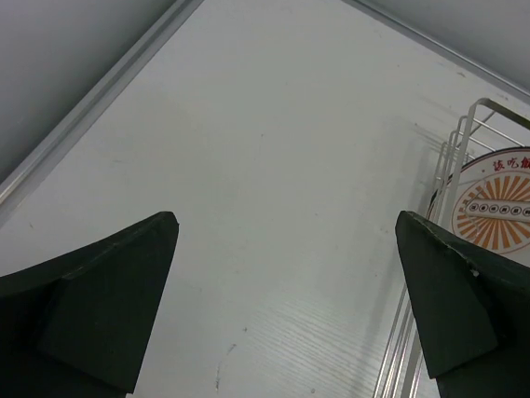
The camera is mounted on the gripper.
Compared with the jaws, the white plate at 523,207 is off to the right.
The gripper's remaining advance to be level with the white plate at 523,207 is 5in.
